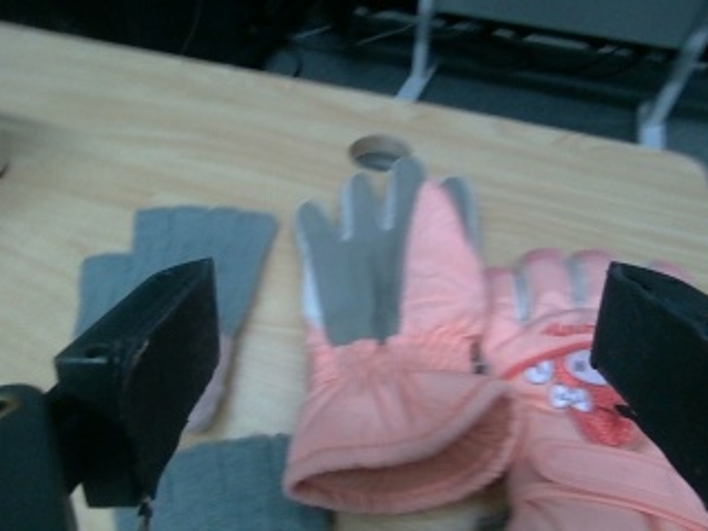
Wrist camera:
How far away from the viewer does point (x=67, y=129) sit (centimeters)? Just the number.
40.3
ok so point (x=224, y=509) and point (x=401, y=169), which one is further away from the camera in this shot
point (x=401, y=169)
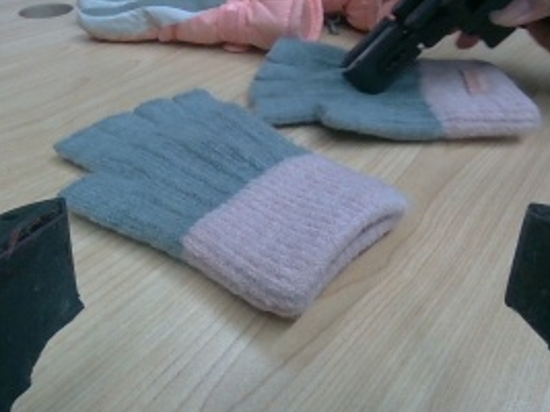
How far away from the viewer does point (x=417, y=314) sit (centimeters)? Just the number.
15.9
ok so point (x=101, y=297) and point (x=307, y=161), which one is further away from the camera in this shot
point (x=307, y=161)
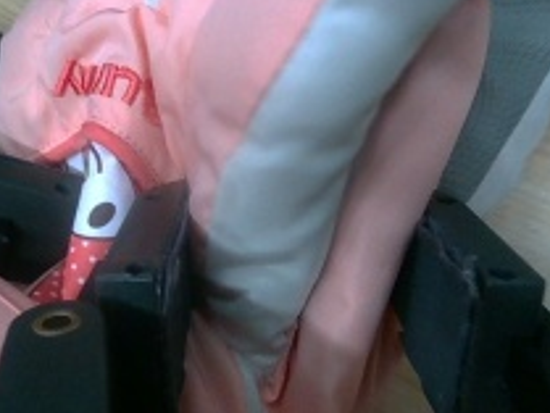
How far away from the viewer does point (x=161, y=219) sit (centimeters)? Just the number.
8.1
